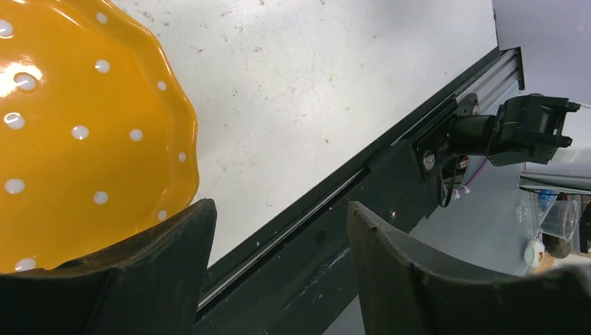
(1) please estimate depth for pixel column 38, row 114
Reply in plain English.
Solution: 16.7cm or so.
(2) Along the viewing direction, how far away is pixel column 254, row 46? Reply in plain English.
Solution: Pixel column 254, row 46 sits about 29.5cm away.
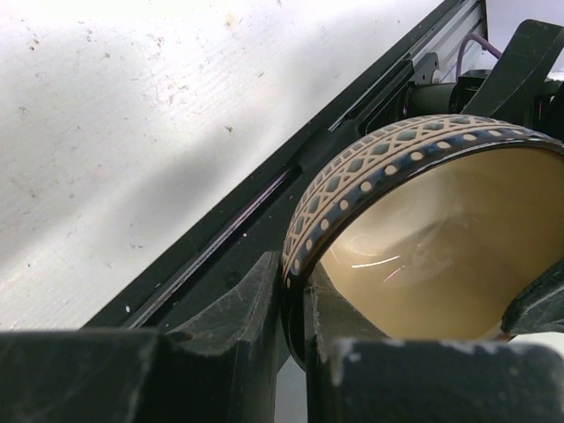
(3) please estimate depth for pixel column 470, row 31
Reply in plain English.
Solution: 60.7cm or so.
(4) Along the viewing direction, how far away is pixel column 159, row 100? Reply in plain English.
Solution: Pixel column 159, row 100 sits about 24.1cm away.
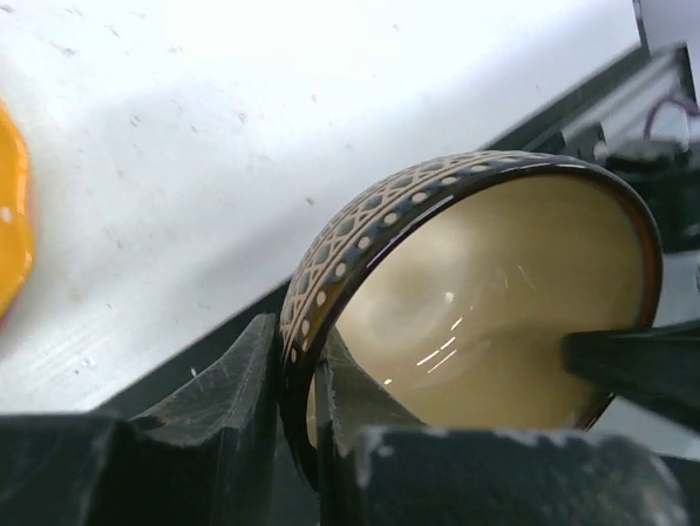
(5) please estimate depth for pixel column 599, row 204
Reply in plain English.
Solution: 14.0cm or so.
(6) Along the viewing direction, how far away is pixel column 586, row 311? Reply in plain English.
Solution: Pixel column 586, row 311 sits about 16.4cm away.
